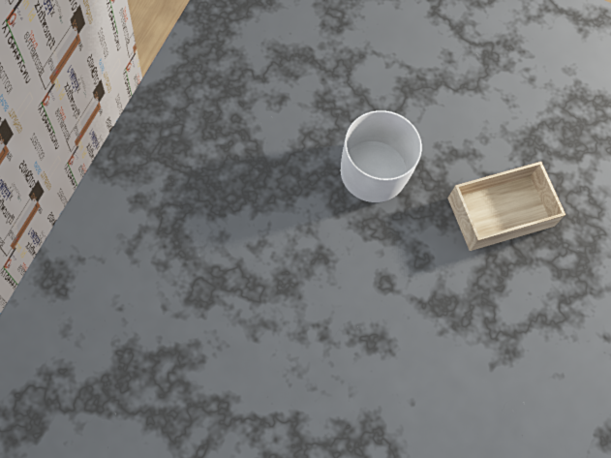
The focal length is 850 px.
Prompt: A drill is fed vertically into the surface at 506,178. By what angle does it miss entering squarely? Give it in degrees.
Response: 89°

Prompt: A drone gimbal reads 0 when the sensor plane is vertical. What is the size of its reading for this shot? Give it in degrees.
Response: 69°

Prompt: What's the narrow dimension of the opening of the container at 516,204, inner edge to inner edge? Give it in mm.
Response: 54 mm

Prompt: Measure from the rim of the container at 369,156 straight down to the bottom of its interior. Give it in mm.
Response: 58 mm

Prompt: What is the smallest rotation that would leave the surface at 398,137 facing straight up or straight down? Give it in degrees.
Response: 87°

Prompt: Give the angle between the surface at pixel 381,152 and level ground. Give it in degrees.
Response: 0°

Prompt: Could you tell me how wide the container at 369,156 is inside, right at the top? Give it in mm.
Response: 70 mm

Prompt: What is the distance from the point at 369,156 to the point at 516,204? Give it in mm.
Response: 155 mm

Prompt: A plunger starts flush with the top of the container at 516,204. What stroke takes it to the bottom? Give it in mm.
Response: 29 mm

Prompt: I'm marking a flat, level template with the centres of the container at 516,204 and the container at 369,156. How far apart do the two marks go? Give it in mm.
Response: 133 mm

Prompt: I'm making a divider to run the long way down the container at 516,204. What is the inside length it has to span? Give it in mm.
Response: 87 mm

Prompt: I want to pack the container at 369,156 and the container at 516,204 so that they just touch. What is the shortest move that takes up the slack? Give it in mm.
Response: 43 mm

